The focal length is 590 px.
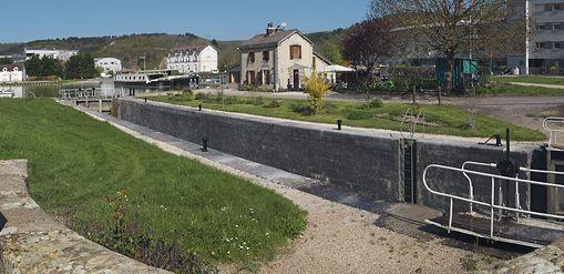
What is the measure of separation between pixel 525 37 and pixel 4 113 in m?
26.5

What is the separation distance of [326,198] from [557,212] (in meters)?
5.16

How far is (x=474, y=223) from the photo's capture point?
10.5 meters

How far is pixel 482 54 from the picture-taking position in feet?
108

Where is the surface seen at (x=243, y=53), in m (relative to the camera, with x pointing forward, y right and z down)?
(51.27, -3.40, -7.27)

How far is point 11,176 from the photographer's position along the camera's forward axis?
6394 millimetres

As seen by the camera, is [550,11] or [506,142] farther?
[550,11]

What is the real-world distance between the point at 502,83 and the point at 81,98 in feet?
108

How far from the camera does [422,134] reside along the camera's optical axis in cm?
1625

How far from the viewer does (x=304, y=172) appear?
18080mm

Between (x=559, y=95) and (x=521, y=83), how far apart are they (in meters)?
9.55

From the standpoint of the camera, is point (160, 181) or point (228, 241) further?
point (160, 181)

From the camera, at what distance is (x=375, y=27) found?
139 feet

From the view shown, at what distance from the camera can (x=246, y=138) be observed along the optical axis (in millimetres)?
21326

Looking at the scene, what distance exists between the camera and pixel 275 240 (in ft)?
32.8

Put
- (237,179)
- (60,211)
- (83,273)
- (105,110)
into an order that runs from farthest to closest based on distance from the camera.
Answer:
1. (105,110)
2. (237,179)
3. (60,211)
4. (83,273)

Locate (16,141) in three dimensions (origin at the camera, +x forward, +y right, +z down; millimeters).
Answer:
(15801, -7191, 120)

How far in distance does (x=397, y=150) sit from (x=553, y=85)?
23.1m

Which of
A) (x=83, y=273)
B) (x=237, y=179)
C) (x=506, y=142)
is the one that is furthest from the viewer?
(x=237, y=179)

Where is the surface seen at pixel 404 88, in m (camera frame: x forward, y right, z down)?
(33.70, 6.99, -2.78)

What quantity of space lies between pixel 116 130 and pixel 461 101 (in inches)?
615

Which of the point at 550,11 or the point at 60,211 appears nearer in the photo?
the point at 60,211

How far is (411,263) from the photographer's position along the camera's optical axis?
9.25 metres
